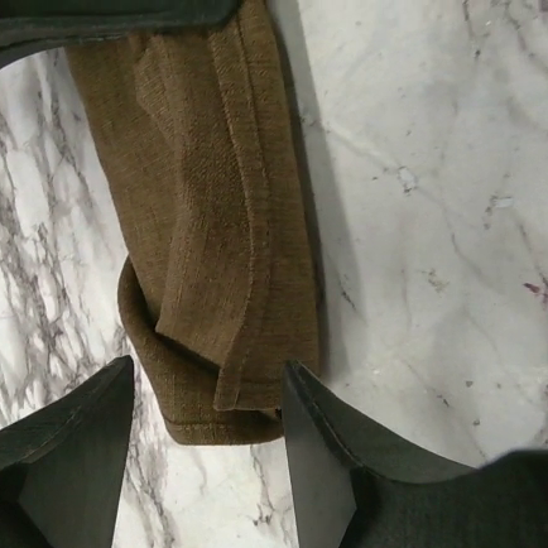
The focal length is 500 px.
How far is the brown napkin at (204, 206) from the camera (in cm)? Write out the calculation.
Real size: about 15.3 cm
Edges: (169, 34), (252, 442)
Size in pixels = sqrt((252 - 169)^2 + (442 - 34)^2) = 416 px
Distance from the camera = focal length * real size / size in pixels = 500 * 15.3 / 416 = 18.4 cm
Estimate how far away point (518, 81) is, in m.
0.141
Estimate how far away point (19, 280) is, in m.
0.359
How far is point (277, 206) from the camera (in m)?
0.173
